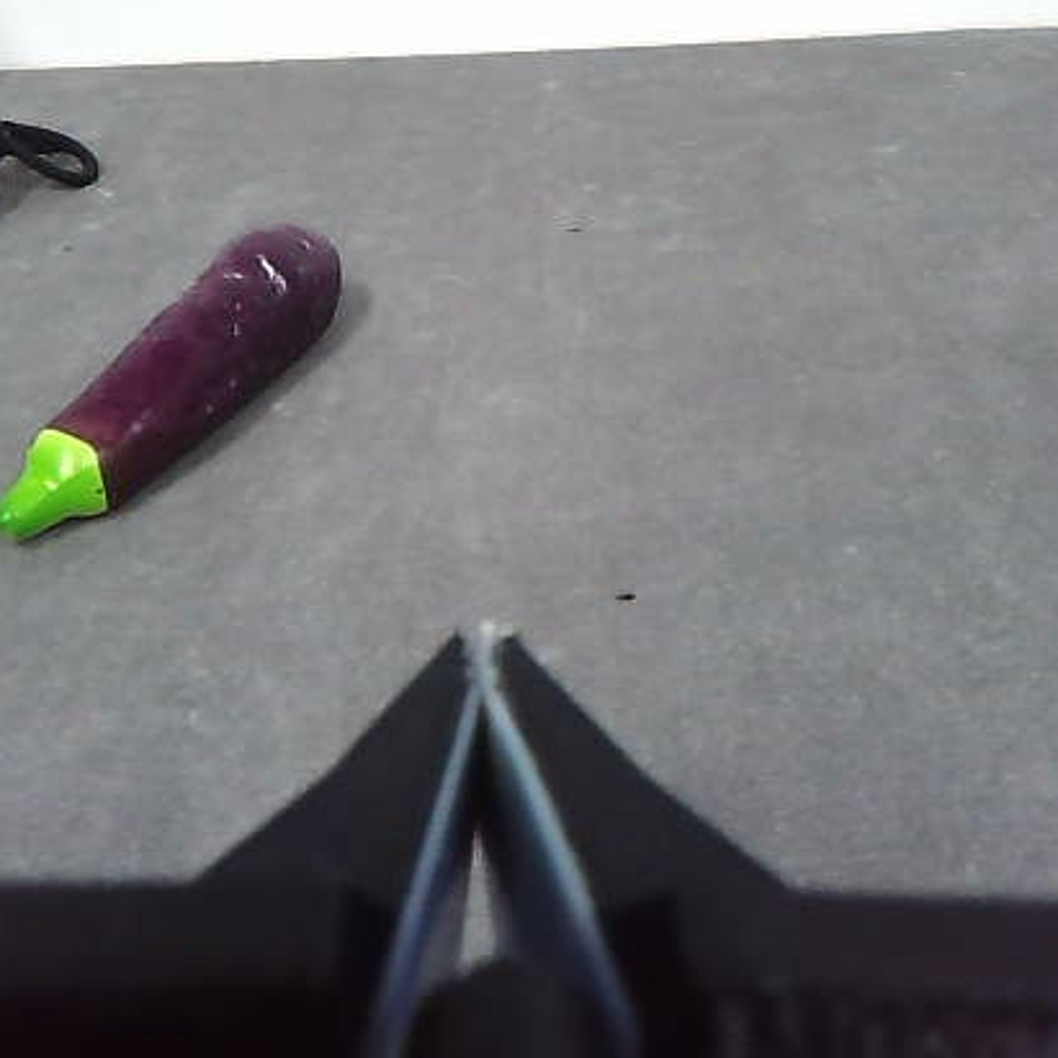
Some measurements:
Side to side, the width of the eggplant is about 37 millimeters.
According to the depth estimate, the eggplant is 387 millimeters from the camera.
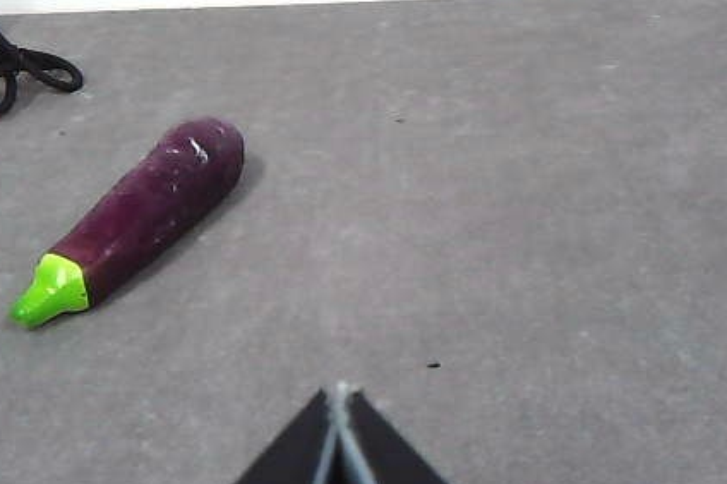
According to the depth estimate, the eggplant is 388 millimeters from the camera.
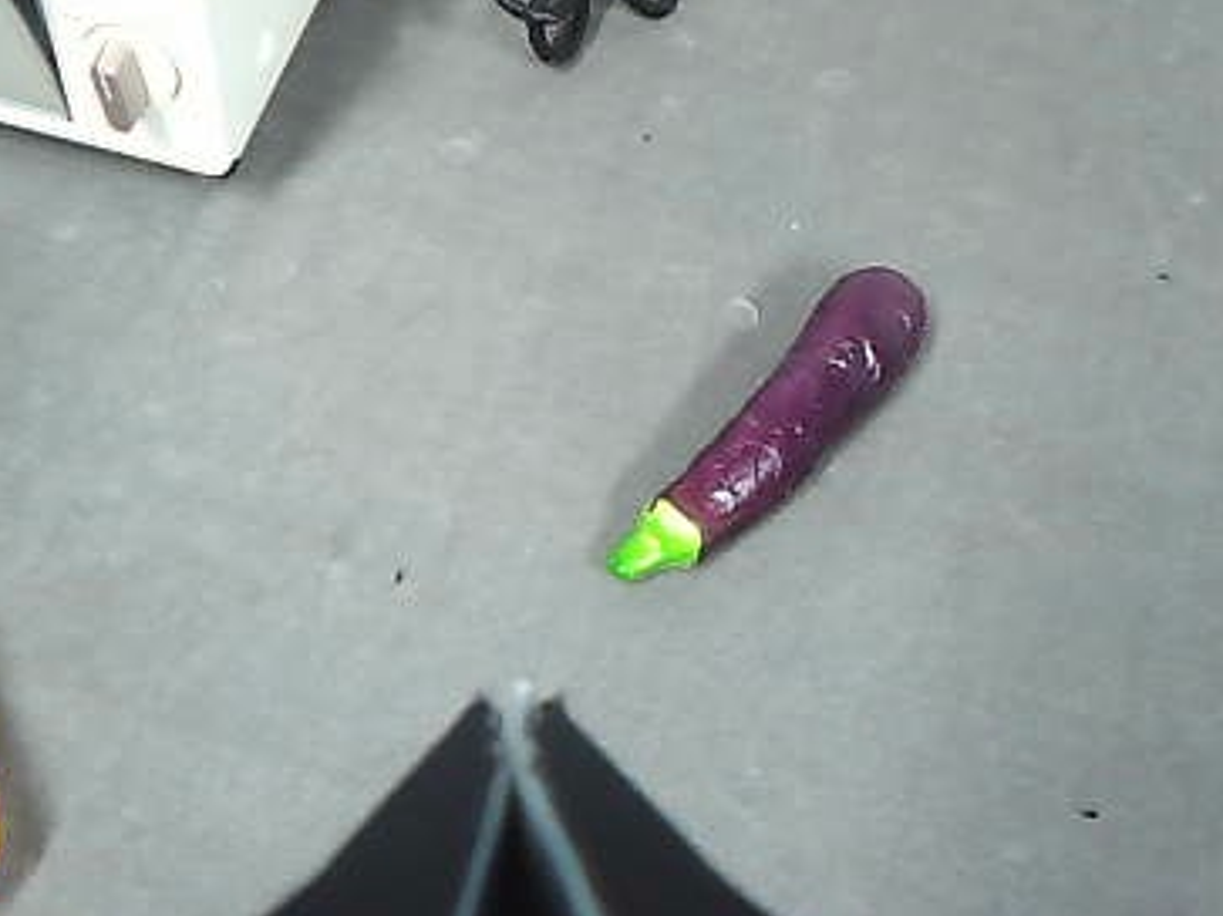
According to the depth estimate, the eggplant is 559 millimeters from the camera.
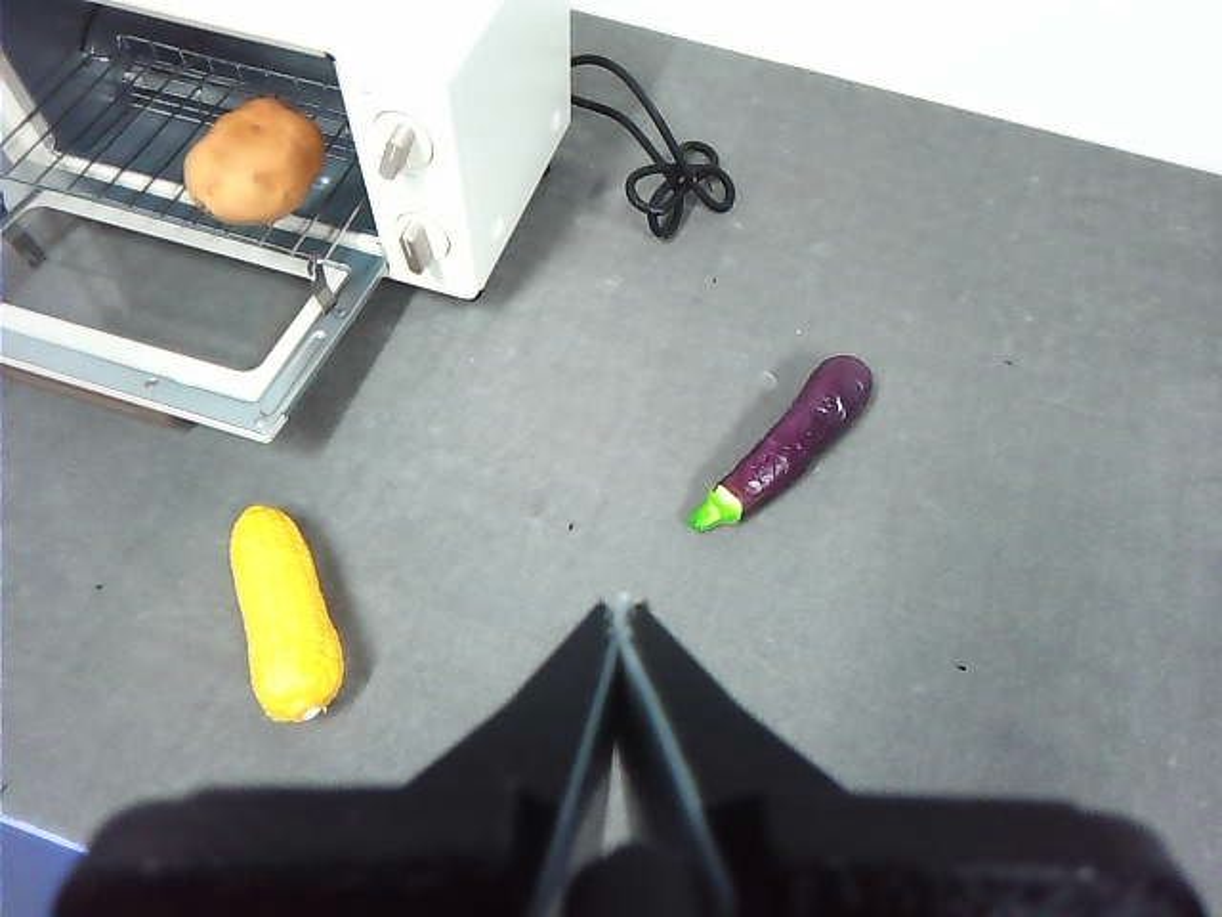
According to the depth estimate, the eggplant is 557 millimeters from the camera.
